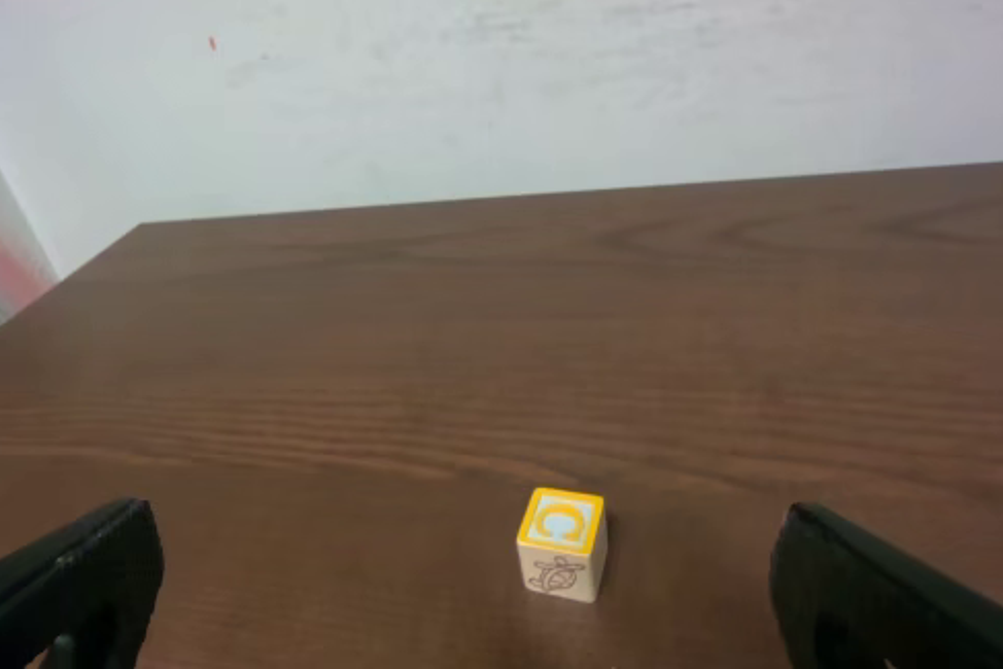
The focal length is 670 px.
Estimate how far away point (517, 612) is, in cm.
26.7
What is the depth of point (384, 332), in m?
0.46
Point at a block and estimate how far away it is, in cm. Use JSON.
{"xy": [563, 527], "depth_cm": 26.2}
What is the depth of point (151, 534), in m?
0.10
